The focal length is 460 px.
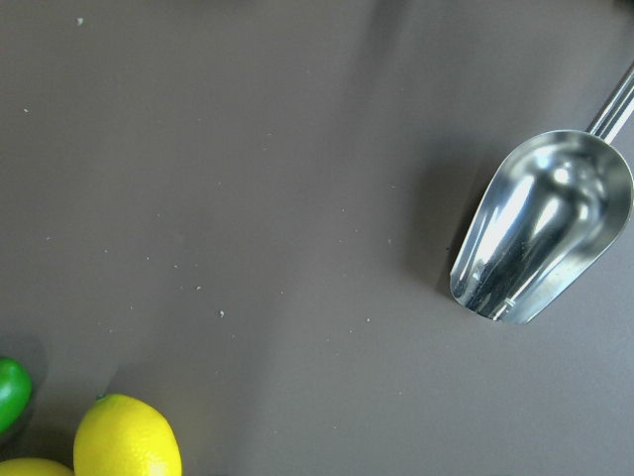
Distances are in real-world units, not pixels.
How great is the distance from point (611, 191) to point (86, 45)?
0.410m

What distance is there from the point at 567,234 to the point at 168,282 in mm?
303

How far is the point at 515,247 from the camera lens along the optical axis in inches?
13.54

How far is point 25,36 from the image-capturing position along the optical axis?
362mm

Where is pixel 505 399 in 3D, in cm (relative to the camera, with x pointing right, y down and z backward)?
(14.7, 12.7, -35.9)

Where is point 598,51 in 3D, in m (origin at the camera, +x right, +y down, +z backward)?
(0.224, -0.148, -0.365)

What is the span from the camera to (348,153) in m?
0.361

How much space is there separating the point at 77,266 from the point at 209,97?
0.168m

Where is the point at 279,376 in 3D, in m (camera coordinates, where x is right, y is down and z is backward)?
(-0.030, 0.109, -0.358)

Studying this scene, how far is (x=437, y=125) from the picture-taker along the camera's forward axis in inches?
14.27

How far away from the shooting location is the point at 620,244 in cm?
36.2

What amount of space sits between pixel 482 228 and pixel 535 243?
0.141 feet

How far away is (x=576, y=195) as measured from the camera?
1.106 ft

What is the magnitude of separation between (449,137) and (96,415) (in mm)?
329

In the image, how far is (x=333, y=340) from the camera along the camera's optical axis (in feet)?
1.177

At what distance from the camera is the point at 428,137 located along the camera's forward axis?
36.2 cm

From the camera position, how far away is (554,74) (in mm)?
364

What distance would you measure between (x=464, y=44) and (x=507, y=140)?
8.4cm
